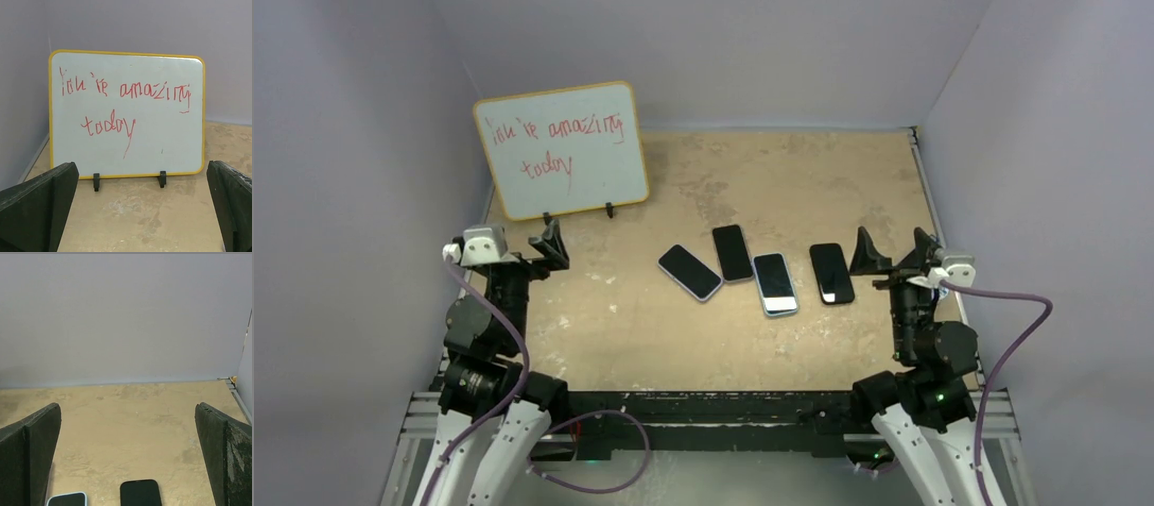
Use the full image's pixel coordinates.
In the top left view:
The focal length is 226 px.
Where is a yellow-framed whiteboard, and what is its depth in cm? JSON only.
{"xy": [126, 112], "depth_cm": 50.2}
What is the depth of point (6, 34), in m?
0.433
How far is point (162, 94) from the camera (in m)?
0.514
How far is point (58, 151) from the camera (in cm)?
48.0
